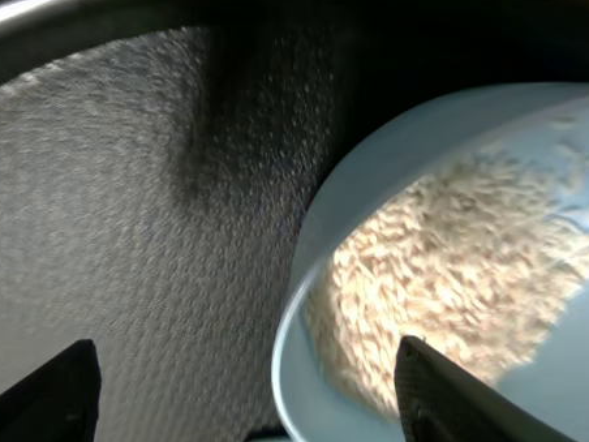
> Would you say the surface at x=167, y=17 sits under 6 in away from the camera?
Yes.
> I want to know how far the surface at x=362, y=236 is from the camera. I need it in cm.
13.3 cm.
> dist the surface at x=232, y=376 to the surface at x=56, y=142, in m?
0.106 m.
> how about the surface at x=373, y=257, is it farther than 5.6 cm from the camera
Yes.
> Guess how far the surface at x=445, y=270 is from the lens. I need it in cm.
14.2 cm.
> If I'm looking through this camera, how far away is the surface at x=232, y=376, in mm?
162 mm.
